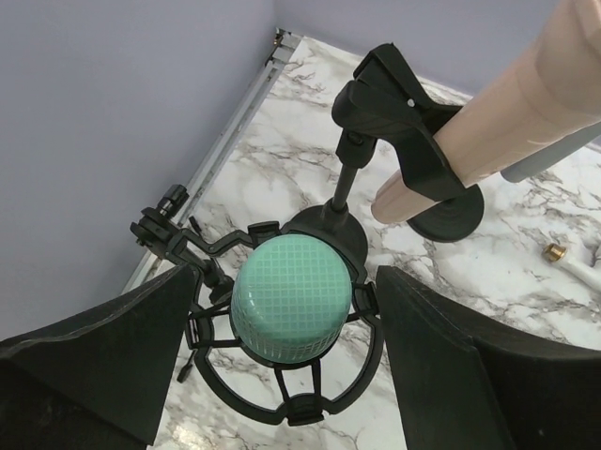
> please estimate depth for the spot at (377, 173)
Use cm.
50.8 centimetres.
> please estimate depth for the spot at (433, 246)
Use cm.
47.8 centimetres.
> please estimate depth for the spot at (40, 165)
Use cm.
28.7 centimetres.
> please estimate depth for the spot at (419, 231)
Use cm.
47.7 centimetres.
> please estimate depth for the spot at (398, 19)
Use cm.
50.1 centimetres.
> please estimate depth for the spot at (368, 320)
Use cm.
18.3 centimetres.
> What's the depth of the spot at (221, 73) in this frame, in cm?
49.0 centimetres.
